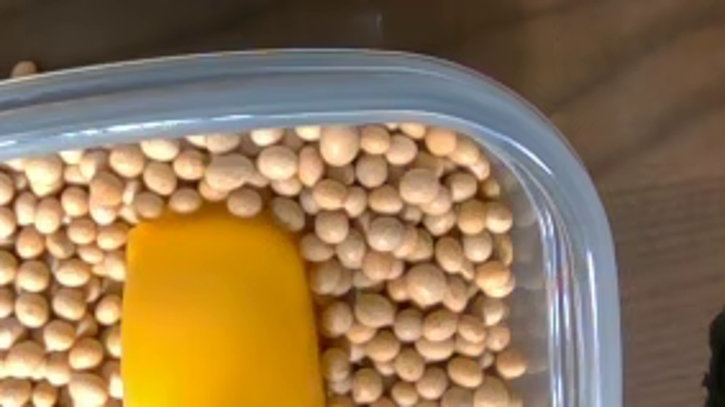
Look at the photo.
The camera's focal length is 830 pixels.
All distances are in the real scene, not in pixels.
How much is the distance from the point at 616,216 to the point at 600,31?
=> About 5.0cm
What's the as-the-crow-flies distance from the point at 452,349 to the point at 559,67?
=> About 8.3cm
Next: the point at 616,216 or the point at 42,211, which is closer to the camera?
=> The point at 42,211
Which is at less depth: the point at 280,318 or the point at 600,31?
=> The point at 280,318
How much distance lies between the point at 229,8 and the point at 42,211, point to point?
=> About 7.2cm
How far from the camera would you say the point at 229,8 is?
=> About 19.9cm
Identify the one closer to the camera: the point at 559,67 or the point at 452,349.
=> The point at 452,349
